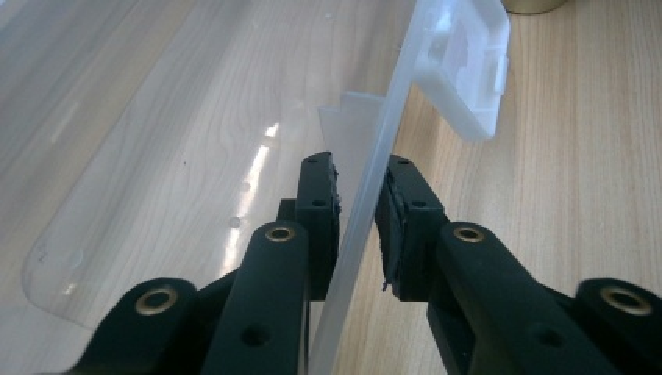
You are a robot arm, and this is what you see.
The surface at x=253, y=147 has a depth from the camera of 0.203 m.
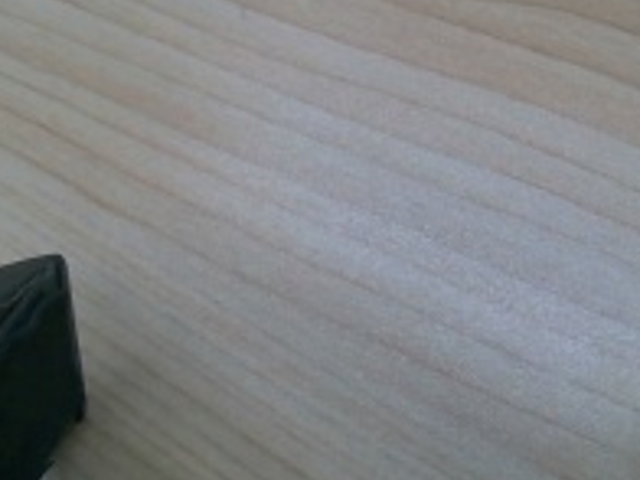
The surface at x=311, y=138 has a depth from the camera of 0.115 m.
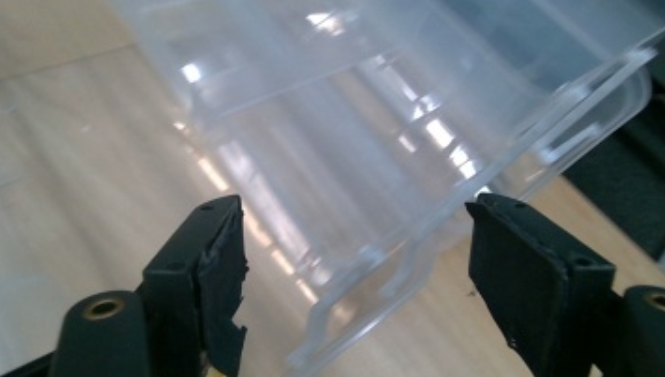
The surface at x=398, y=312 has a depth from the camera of 0.297 m.
